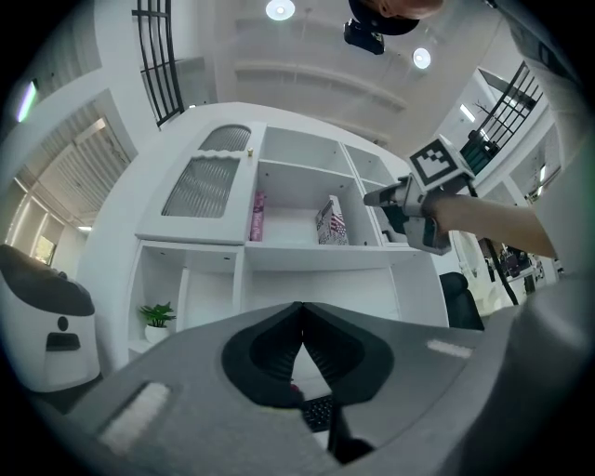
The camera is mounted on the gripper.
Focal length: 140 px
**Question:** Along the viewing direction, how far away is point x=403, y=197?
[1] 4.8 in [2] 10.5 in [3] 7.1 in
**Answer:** 3

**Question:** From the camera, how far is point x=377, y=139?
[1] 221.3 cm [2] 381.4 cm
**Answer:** 2

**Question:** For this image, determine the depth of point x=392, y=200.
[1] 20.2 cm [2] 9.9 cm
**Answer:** 1

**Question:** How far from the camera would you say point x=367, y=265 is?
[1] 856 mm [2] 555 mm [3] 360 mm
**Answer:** 2

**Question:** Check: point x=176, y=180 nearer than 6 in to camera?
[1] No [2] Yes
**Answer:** 1

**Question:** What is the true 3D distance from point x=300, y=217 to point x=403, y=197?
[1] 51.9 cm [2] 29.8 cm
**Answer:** 1

